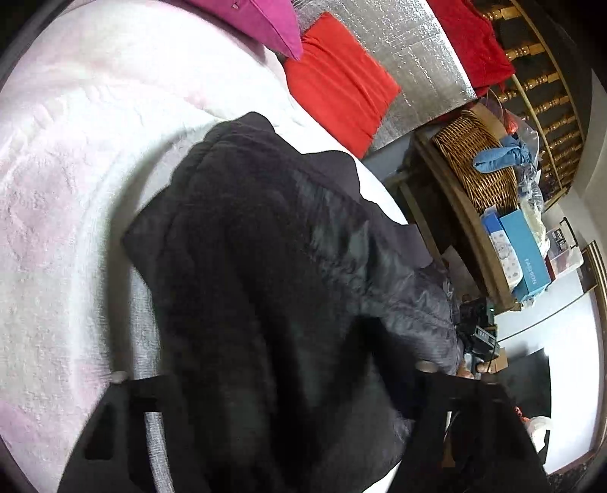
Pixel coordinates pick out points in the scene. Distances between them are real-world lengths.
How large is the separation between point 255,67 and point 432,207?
3.420 feet

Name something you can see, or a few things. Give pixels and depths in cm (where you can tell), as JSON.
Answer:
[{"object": "red cushion", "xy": [337, 83], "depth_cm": 51.0}, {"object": "large dark grey-black jacket", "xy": [265, 273]}, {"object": "magenta pillow", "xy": [258, 19]}, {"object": "wicker basket", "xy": [474, 162], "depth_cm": 53.2}, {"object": "silver foil panel", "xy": [413, 57]}, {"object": "white fluffy bed cover", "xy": [64, 189]}]

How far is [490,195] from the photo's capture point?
1.958 feet

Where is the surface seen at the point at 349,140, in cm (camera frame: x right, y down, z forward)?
(14.5, -35.8, 62.1)

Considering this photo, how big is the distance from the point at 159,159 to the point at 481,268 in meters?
0.85

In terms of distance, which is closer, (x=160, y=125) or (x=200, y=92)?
(x=160, y=125)

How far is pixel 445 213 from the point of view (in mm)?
971

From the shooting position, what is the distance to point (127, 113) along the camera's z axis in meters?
0.13

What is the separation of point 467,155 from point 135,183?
902 mm

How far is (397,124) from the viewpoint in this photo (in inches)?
31.26

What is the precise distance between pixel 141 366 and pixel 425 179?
125.6 centimetres

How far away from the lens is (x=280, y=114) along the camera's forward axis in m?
0.32

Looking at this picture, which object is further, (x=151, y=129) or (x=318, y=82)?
(x=318, y=82)

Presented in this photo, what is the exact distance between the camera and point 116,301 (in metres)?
0.09

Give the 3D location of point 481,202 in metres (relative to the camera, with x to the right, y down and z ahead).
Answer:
(0.638, -0.207, 0.628)

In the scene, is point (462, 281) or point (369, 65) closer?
point (369, 65)

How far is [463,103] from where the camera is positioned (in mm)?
618

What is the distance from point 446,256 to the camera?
0.93 meters
